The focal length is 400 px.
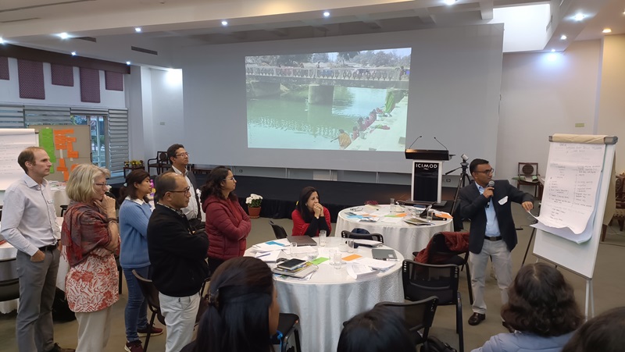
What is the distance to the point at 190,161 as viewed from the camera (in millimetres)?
11375

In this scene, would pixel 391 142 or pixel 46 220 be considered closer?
pixel 46 220

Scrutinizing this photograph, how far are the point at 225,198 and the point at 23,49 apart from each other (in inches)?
342

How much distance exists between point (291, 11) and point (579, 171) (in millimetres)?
4248

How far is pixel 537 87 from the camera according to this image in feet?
29.7

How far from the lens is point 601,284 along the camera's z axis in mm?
4574

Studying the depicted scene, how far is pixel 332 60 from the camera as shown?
9594mm

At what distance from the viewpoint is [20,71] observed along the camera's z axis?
9.17m

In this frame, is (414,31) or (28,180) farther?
(414,31)

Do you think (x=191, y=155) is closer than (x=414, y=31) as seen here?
No

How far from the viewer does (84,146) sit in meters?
8.55

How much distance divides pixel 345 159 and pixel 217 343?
8.64 meters

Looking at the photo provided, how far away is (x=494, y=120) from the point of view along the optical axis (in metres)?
8.38

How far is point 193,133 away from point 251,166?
1.99m

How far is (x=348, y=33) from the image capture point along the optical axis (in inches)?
381

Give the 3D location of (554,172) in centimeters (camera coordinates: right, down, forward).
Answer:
(218, -4, 363)

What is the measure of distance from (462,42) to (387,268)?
22.8 ft

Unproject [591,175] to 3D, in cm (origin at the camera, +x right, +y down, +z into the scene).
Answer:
(225, -1, 326)

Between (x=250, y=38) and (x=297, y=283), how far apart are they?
9.39 metres

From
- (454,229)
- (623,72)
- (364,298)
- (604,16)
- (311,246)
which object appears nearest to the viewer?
(364,298)

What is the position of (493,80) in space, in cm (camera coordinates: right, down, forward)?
(372, -196, 828)

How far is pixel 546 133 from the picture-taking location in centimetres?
912

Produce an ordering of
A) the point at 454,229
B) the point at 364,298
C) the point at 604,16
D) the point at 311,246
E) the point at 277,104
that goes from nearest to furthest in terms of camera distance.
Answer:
the point at 364,298, the point at 311,246, the point at 454,229, the point at 604,16, the point at 277,104
